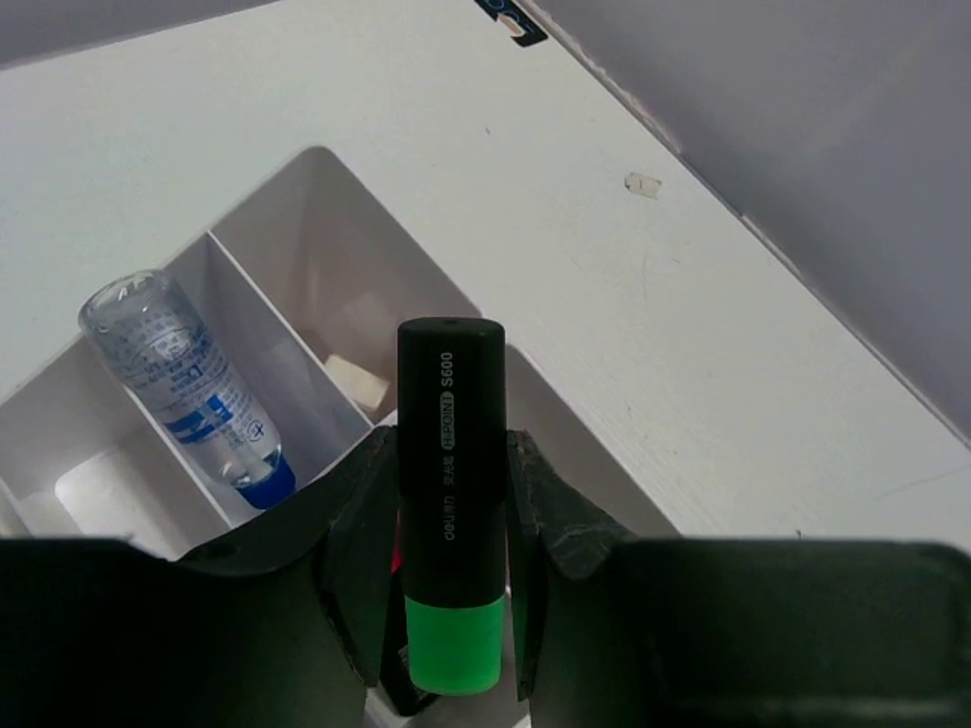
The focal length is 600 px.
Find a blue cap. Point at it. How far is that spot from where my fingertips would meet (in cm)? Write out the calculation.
Where the fingertips would meet: pixel (452, 437), depth: about 14.9 cm
Blue cap: pixel (264, 493), depth: about 24.9 cm
Ahead = object depth - fingertip depth = 24.9 - 14.9 = 10.0 cm
Right of the fingertips: about -8.2 cm
Down from the fingertips: about 3.5 cm
Straight-line distance = sqrt(ahead^2 + right^2 + down^2) = sqrt(10.0^2 + (-8.2)^2 + 3.5^2) = 13.4 cm
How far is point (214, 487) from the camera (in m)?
0.235
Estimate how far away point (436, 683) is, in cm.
14.1
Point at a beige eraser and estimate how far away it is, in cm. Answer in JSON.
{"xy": [366, 387], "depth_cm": 26.1}
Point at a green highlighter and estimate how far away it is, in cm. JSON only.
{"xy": [449, 357], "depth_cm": 13.0}
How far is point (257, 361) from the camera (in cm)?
23.2
